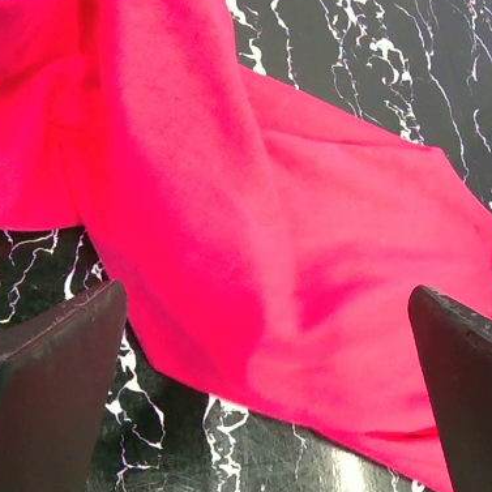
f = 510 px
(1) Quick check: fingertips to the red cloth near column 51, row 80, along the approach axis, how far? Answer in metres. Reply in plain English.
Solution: The axial distance from the jaws to the red cloth is 0.114 metres.
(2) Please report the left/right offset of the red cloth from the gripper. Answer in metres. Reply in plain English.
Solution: I need to move sideways to line up with the red cloth, and the move is 0.097 metres left.
